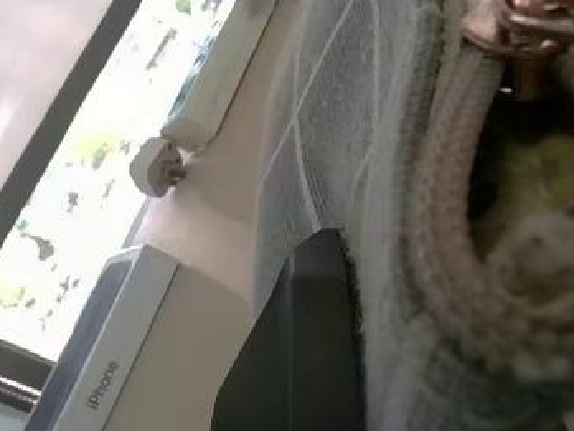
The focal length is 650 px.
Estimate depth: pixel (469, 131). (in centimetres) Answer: approximately 6.1 cm
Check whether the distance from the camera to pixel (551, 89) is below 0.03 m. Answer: no
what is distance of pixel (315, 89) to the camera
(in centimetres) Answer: approximately 12.9 cm
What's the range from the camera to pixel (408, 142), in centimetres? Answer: approximately 6.3 cm
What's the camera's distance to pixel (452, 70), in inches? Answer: approximately 2.6 in
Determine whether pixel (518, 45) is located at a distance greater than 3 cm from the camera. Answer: yes
